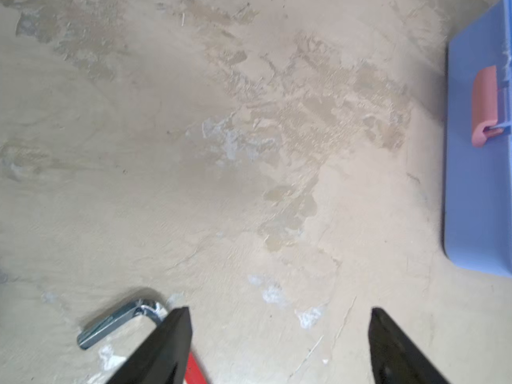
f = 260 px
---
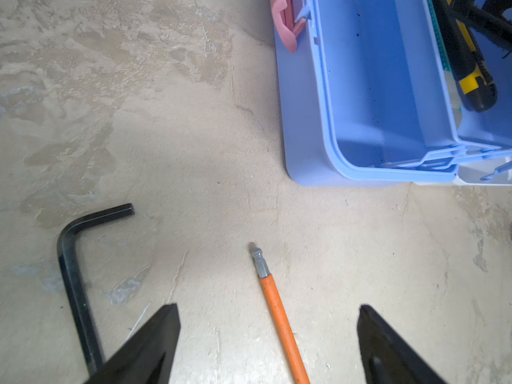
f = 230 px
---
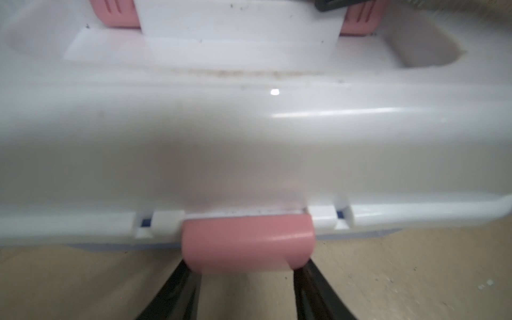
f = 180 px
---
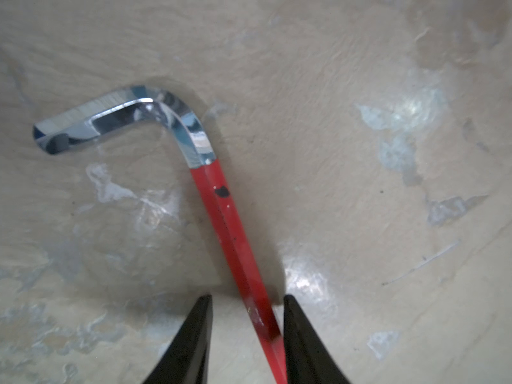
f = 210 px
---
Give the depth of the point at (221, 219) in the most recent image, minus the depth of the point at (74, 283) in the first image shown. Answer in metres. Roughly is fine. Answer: -0.11
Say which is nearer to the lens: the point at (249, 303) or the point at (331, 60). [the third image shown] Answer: point at (331, 60)
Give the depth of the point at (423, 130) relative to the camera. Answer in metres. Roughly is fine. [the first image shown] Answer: 0.27
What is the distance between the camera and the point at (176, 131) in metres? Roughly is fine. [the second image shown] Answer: 0.19
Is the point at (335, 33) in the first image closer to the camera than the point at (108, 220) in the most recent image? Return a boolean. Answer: False
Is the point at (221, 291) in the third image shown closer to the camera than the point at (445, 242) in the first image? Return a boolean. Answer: True
